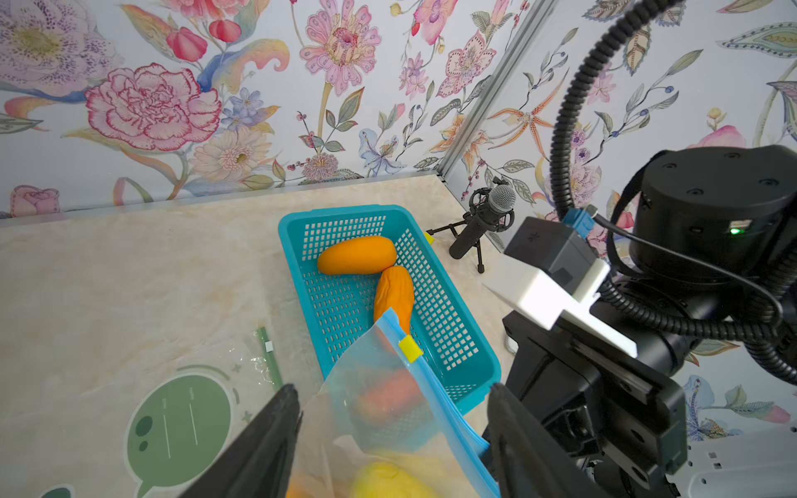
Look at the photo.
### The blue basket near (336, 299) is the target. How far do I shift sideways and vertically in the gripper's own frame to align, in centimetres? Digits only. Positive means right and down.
[-10, 23]

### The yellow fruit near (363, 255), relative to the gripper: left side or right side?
left

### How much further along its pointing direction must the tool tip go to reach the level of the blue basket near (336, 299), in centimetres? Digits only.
34

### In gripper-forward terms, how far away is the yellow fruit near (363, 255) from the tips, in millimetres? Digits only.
377

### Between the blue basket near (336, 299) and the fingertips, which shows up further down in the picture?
the fingertips

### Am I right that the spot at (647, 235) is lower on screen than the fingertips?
no

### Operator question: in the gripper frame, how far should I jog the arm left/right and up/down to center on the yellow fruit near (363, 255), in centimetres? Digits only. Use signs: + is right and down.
[-6, 16]

